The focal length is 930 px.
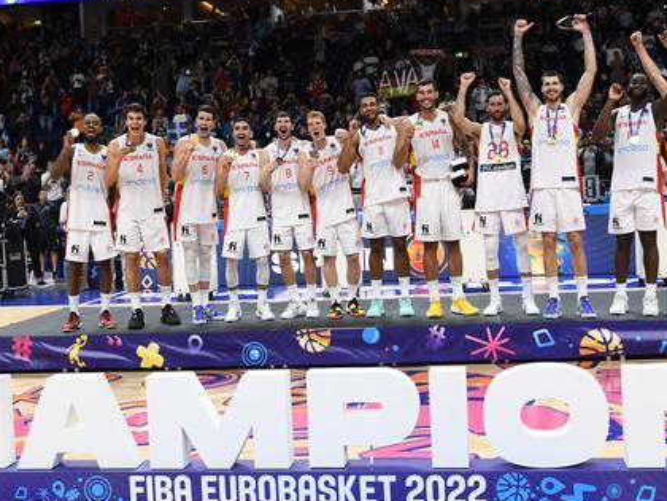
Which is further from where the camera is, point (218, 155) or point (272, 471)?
point (218, 155)

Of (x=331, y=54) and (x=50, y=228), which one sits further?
(x=331, y=54)

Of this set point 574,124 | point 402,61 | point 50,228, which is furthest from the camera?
point 402,61

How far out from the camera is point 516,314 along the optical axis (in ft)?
26.1

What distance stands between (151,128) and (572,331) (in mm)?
14621

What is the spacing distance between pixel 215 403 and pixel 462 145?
361 cm

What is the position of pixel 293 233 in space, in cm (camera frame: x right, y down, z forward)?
(-36, -15, 828)

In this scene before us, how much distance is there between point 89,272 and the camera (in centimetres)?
1485

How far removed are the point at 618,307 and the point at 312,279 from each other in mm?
2658

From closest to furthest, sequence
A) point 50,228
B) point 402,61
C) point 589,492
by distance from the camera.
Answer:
point 589,492 → point 50,228 → point 402,61

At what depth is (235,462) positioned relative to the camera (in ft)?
15.1

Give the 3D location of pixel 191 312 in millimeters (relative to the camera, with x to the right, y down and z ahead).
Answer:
(-1383, 604, 9143)

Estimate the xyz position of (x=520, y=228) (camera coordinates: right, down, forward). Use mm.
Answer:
(1512, -180, 7514)

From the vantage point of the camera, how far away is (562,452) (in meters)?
4.25

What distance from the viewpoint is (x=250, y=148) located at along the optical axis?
8.39m

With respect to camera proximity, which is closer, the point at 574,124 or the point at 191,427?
the point at 191,427

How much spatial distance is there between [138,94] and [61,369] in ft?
49.9

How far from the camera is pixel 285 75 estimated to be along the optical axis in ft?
74.2

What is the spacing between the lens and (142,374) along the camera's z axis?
8230 millimetres

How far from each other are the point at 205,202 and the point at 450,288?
362 centimetres

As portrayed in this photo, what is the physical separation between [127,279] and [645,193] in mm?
4461

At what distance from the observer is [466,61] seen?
21992mm

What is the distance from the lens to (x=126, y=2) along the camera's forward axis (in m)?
30.0
